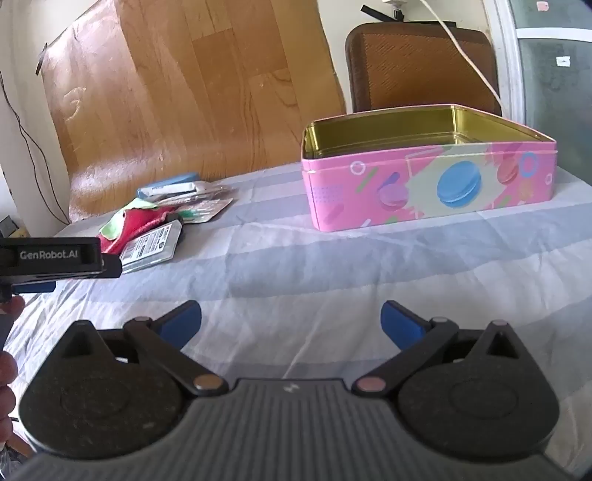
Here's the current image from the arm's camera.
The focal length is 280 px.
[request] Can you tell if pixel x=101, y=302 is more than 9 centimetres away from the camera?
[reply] Yes
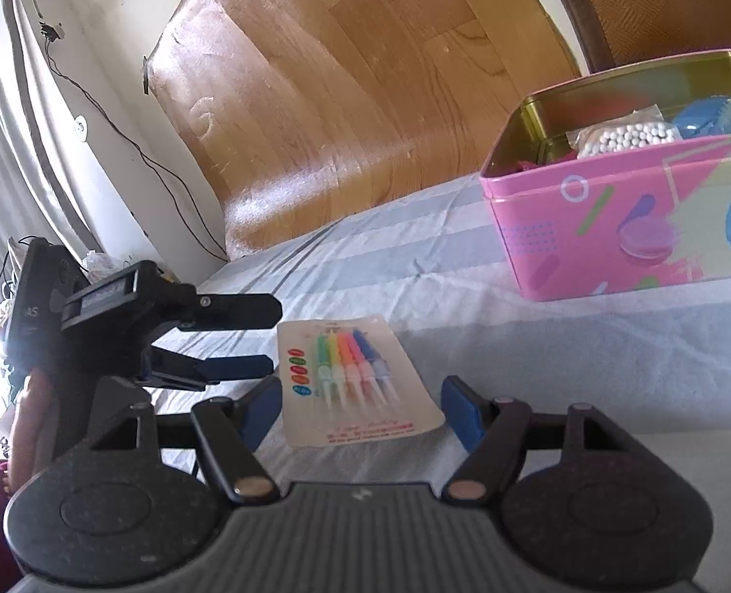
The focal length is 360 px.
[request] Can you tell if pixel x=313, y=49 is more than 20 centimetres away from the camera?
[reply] Yes
